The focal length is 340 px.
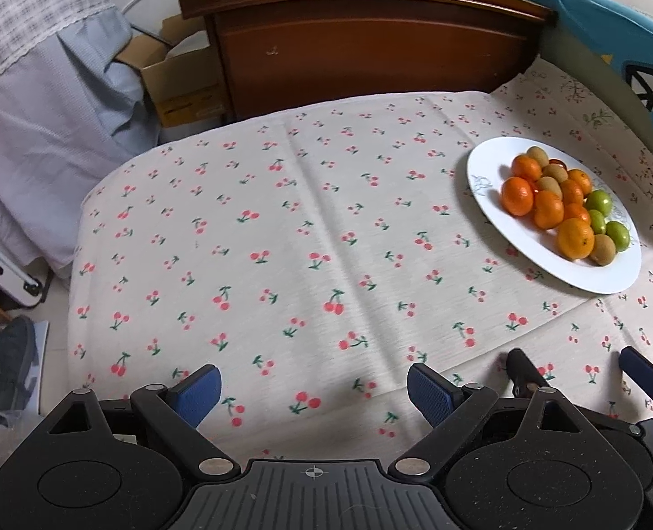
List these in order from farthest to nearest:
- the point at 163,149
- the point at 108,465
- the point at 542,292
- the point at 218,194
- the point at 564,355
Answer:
the point at 163,149 > the point at 218,194 > the point at 542,292 > the point at 564,355 > the point at 108,465

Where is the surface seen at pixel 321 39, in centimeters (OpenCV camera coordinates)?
(-0.4, -27.9, 34.6)

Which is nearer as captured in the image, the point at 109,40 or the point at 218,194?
the point at 218,194

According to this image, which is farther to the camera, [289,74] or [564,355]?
[289,74]

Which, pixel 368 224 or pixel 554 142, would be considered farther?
pixel 554 142

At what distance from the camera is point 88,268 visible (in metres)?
0.24

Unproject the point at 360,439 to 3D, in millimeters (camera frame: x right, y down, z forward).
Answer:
(19, 96, 167)

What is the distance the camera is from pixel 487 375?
185mm

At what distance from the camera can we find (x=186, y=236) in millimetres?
261

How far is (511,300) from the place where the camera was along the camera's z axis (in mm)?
218

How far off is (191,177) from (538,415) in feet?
1.08

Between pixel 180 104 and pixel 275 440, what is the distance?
55.4 cm

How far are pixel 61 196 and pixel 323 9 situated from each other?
1.652 ft

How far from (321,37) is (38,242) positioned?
1.863 feet

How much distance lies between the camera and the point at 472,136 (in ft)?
1.12

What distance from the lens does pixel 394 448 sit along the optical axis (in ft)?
0.53

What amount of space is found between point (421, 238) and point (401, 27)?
0.29 m

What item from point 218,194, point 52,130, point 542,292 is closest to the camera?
point 542,292

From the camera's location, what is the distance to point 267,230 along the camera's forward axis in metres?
0.26

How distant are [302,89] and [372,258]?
0.29 m

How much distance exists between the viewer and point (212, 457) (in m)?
0.06

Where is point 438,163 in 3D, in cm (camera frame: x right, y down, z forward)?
(11.1, -10.2, 30.9)

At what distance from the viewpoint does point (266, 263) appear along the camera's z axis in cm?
24.2
